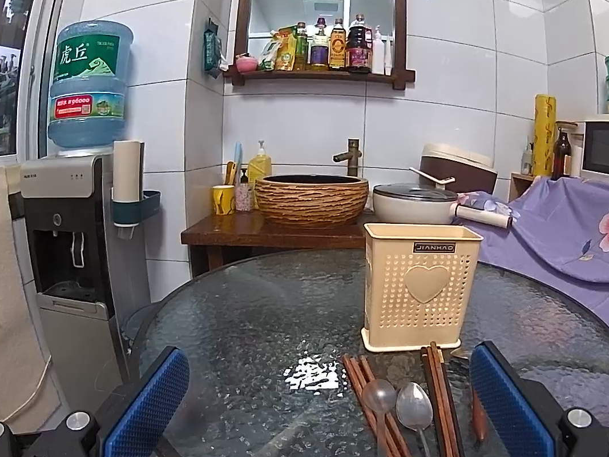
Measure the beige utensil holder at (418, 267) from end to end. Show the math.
True size ≈ 16.7 cm
Edge pixels: (420, 348), (423, 224)
Apparent size = √((423 − 420)² + (348 − 224)²) = 124 px
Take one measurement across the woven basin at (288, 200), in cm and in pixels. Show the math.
True size ≈ 35.0 cm
Edge pixels: (257, 201), (366, 201)
Apparent size = 366 − 257 = 109 px
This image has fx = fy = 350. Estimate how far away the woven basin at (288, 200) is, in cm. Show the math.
Depth = focal length × true size ÷ apparent size = 350 × 35.0 ÷ 109 = 112.4 cm
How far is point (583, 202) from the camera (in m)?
0.93
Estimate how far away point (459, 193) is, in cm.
119.3
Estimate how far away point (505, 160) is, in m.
1.43
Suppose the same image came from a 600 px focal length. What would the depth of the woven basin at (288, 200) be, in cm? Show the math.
Depth = focal length × true size ÷ apparent size = 600 × 35.0 ÷ 109 = 192.7 cm
